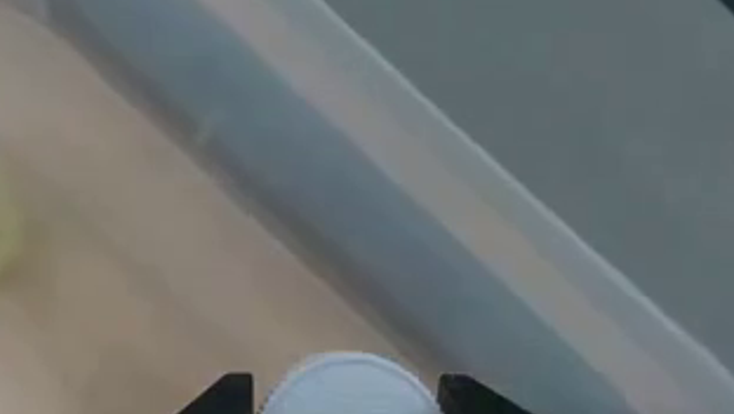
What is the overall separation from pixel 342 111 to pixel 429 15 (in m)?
1.112

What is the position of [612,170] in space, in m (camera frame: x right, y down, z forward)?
(0.372, -0.053, 1.223)

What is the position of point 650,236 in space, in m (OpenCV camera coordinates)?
(0.427, 0.048, 1.213)

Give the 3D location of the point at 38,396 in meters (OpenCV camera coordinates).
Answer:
(-0.076, 0.043, 0.165)

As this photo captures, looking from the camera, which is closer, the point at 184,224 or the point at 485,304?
the point at 485,304

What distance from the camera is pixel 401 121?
13.0 centimetres

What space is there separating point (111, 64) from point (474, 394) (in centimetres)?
13.3

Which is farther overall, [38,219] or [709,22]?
[709,22]

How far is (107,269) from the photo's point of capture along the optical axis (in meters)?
0.176

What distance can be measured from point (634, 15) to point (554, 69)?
0.180m

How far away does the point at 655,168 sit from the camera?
4.086 feet

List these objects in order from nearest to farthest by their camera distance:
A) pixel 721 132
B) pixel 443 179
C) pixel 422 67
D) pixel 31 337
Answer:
pixel 443 179, pixel 31 337, pixel 422 67, pixel 721 132

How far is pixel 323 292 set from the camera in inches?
7.44

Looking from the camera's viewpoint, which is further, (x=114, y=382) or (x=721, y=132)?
(x=721, y=132)

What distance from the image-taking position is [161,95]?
0.621ft

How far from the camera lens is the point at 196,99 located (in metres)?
0.191

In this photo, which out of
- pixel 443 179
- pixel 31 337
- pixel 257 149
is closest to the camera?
pixel 443 179

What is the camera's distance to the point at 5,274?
17.0 centimetres

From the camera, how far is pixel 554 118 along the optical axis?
1.216 meters

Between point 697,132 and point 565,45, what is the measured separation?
25.4cm

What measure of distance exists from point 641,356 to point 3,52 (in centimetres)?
15.8

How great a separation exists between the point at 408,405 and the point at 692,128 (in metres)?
1.297

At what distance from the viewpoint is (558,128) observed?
121.5 cm
